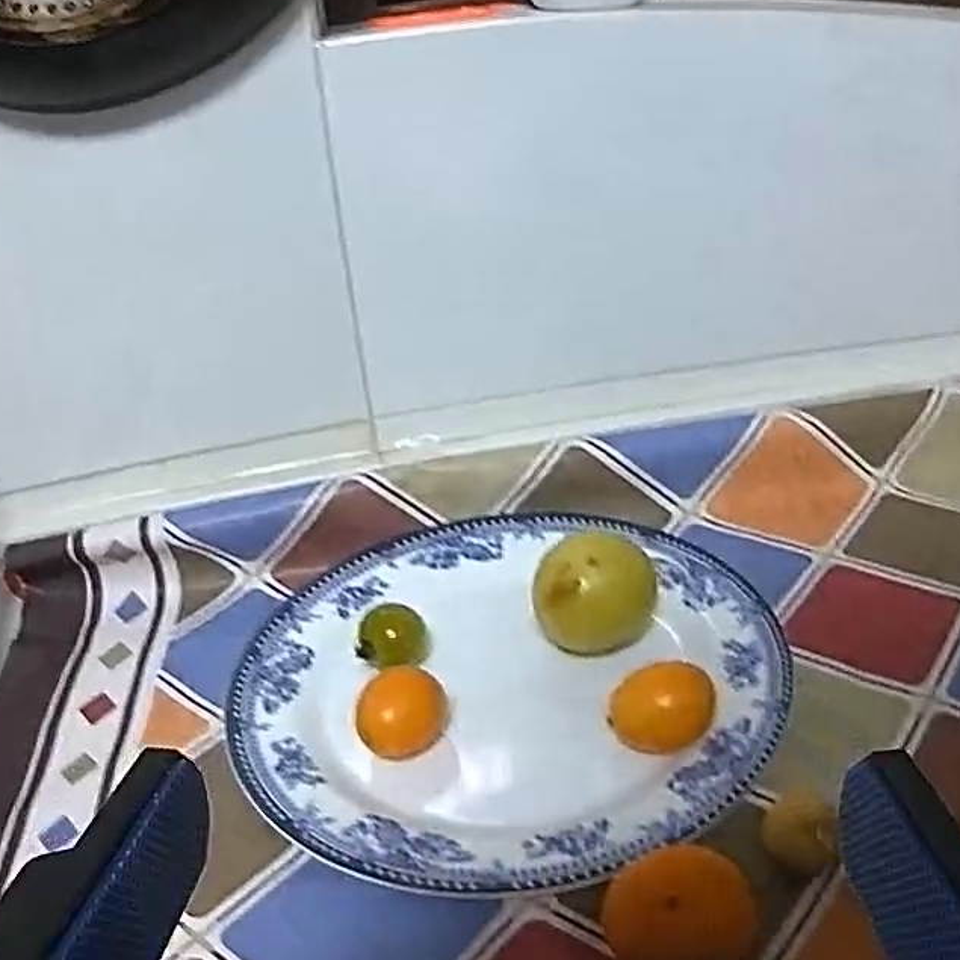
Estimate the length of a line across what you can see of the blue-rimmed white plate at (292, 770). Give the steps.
Real span ≈ 21.4 cm
Edge pixels: (224, 721), (793, 690)
Span in pixels = √((793 − 224)² + (721 − 690)²) = 570 px
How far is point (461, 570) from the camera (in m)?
0.424
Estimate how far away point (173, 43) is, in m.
0.326
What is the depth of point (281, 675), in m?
0.365
